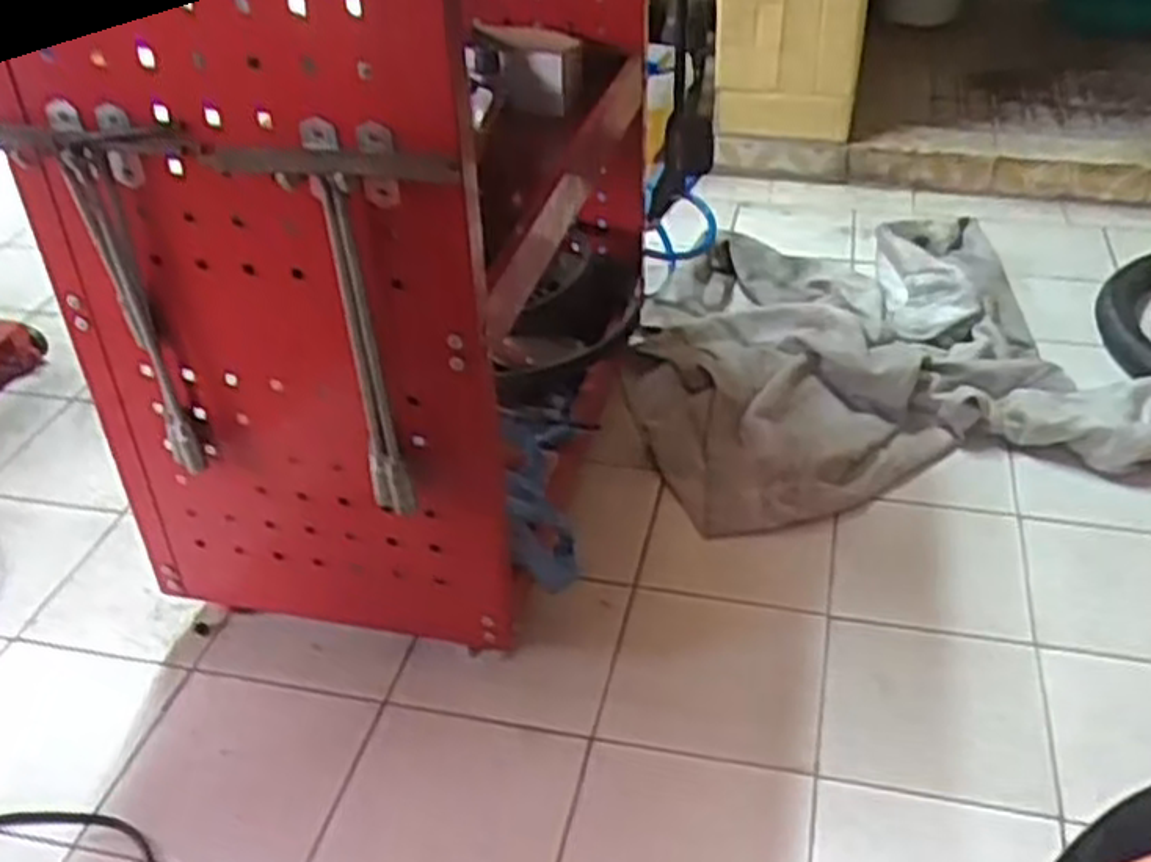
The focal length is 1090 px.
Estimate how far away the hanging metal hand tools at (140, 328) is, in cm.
85.4
